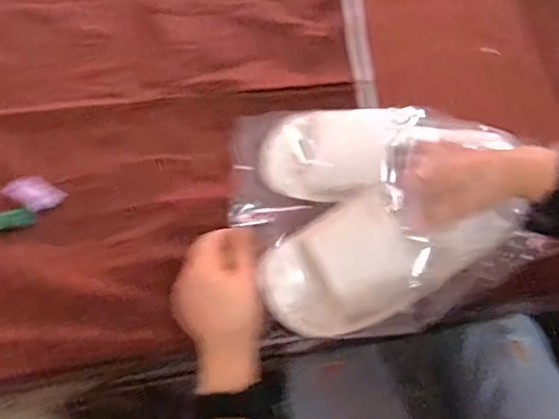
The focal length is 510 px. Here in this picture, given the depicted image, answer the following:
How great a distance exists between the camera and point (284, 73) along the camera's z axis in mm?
662

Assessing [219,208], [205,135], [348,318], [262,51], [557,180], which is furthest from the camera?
[262,51]

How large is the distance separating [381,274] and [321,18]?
37.8 cm

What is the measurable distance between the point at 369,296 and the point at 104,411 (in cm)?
44.6

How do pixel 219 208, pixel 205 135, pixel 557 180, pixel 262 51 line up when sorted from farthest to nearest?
pixel 262 51 → pixel 205 135 → pixel 219 208 → pixel 557 180

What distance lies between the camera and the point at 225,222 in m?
0.547

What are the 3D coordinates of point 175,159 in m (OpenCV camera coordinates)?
(-0.113, -0.057, 0.609)

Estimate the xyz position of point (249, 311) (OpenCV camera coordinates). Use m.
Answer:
(-0.024, 0.093, 0.480)

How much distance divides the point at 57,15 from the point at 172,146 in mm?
234

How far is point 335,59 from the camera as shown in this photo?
651 millimetres

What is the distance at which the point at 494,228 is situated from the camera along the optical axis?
1.539ft

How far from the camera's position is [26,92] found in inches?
25.61

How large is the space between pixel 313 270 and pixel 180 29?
38.7 centimetres

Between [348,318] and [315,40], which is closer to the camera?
[348,318]

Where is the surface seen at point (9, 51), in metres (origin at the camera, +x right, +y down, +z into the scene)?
(-0.312, -0.187, 0.668)

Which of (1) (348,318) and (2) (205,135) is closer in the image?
(1) (348,318)

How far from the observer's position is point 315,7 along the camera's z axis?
687mm

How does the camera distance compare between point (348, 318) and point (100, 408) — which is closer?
point (348, 318)

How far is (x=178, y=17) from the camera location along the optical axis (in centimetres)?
69.7

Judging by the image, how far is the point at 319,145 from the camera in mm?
549

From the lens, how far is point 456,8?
2.183 feet

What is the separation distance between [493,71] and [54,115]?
1.752 ft

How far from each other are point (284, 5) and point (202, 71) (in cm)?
14.3
